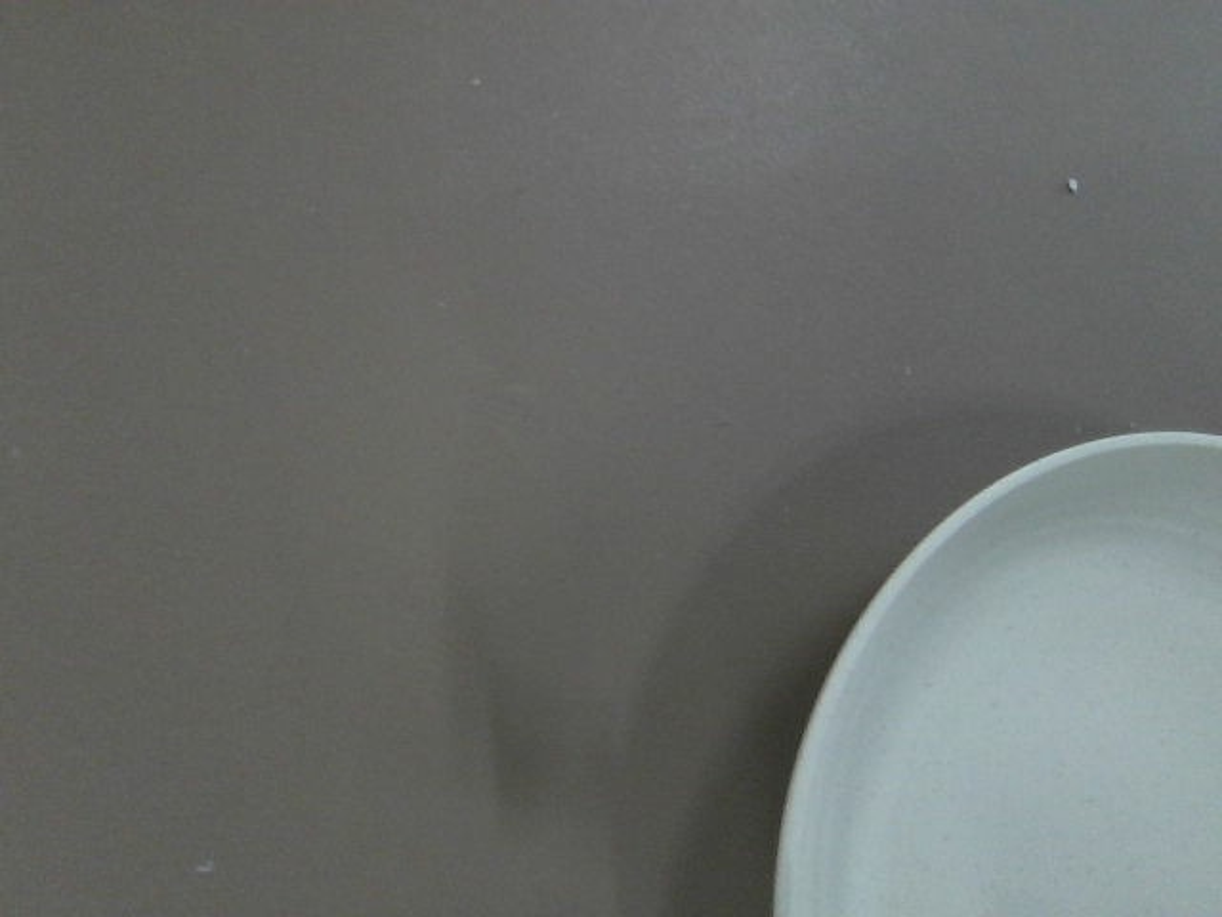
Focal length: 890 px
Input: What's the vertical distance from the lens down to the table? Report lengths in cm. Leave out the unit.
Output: 18.6
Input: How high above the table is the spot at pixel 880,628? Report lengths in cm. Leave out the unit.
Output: 2.1
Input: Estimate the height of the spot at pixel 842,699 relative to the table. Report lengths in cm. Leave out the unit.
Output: 1.9
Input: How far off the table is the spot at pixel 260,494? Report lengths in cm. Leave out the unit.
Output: 0.0
